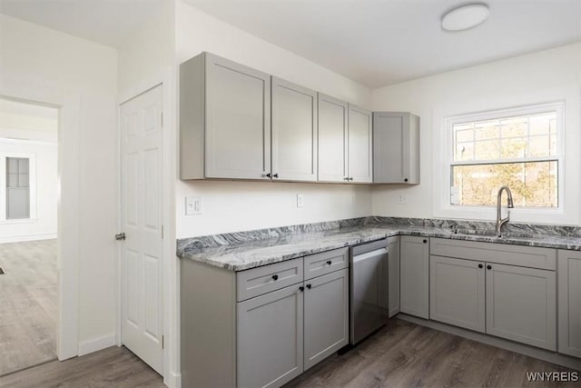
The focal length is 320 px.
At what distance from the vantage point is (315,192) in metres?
3.26

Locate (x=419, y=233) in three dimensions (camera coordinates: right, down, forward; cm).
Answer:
(126, 39, 312)

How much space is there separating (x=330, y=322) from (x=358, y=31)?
227 centimetres

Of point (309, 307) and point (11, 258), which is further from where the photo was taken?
point (11, 258)

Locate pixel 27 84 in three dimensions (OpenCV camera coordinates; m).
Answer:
(-1.93, -0.81, 2.35)

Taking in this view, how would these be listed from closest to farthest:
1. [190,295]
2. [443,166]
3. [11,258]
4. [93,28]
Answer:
[190,295], [93,28], [443,166], [11,258]

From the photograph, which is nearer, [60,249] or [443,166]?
[60,249]

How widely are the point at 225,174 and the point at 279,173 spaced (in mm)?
479

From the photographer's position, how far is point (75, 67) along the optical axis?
258cm

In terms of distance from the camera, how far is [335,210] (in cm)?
351

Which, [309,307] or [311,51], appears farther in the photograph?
[311,51]

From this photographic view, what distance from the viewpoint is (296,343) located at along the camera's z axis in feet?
6.83

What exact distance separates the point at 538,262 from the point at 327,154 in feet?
6.16

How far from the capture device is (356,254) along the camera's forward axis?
2615 millimetres

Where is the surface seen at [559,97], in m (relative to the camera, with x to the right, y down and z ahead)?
(2.38, -0.85, 2.83)

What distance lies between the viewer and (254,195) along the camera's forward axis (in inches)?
105

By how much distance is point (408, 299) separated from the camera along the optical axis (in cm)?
322

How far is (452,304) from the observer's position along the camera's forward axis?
2938 mm

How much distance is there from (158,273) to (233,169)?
3.07ft

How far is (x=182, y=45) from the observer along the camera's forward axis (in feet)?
7.11

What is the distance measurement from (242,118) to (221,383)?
63.8 inches

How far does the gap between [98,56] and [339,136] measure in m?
2.20

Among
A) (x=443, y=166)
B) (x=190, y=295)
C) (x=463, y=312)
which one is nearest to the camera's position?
(x=190, y=295)
